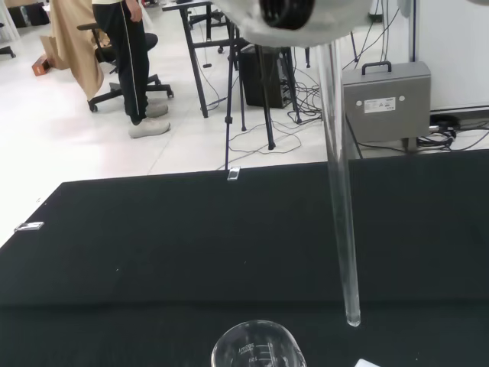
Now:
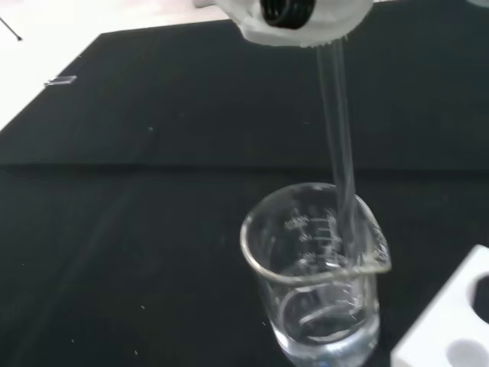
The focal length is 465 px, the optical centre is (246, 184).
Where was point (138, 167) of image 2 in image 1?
[109, 305]
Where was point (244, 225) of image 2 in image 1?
[213, 353]
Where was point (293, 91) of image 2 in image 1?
[234, 236]
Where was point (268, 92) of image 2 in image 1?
[214, 237]
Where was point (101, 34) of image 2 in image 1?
[64, 183]
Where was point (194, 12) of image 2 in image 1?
[131, 143]
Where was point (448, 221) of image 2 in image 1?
[351, 340]
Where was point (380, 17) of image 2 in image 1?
[295, 177]
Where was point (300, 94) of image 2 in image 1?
[239, 239]
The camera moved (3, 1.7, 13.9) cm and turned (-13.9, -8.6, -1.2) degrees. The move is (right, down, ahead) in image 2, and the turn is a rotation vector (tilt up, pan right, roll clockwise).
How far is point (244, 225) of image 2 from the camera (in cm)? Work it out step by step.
Same point in image 1: (213, 353)
Lens distortion: small
With the camera's turn undone = (213, 353) rotated by (13.9, 8.6, 1.2) degrees = (281, 233)
Shift in x = 281 - 244 = 37 px
Pixels from centre = 281 - 246 = 35 px
Depth = (focal length * move right - pixels from centre * move ahead) / shift = (465 * 3 - 35 * 13.9) / 37 = (1395 - 486.5) / 37 = 908.5 / 37 = 24.6 cm
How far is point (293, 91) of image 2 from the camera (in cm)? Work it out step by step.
Same point in image 1: (234, 236)
Lens distortion: small
With the camera's turn undone = (234, 236) rotated by (13.9, 8.6, 1.2) degrees = (305, 123)
Shift in y = 123 - 91 = 32 px
Pixels from centre = 123 - 184 = -61 px
Depth = (focal length * move down - pixels from centre * move ahead) / shift = (465 * 1.7 - (-61) * 13.9) / 32 = (790.5 - (-847.9)) / 32 = 1638.4 / 32 = 51.2 cm
